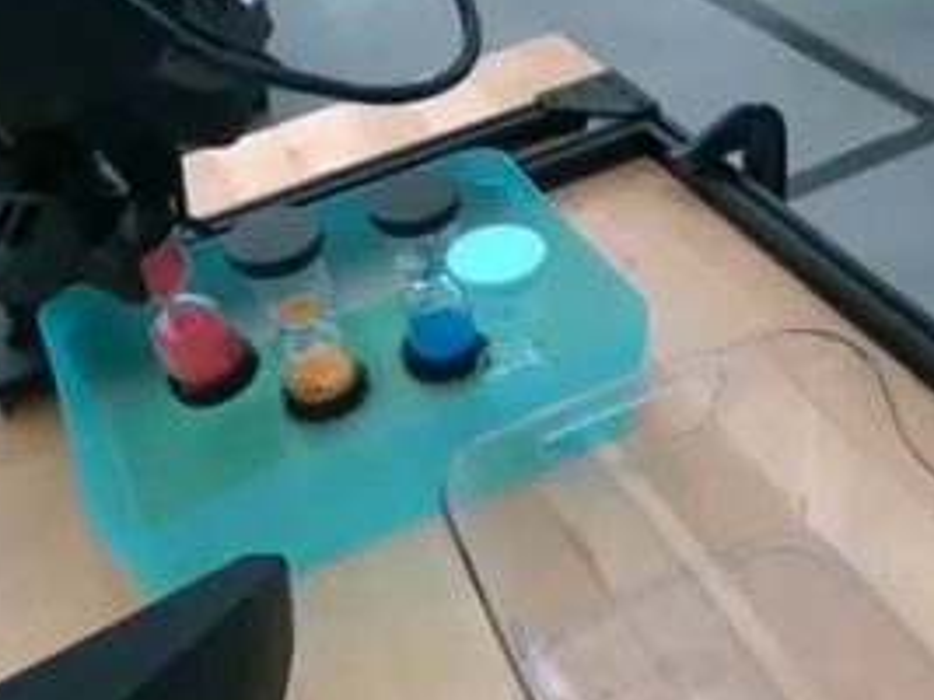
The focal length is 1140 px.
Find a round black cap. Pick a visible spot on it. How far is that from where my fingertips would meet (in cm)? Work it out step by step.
Where the fingertips would meet: pixel (666, 603), depth: about 10.9 cm
Round black cap: pixel (274, 239), depth: about 52.1 cm
Forward = object depth - fingertip depth = 52.1 - 10.9 = 41.2 cm
Right of the fingertips: about -13.9 cm
Down from the fingertips: about -9.6 cm
Distance = sqrt(forward^2 + right^2 + down^2) = sqrt(41.2^2 + (-13.9)^2 + (-9.6)^2) = 44.5 cm
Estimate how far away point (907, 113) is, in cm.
234.3
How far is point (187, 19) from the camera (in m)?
0.395
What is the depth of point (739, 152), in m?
0.692
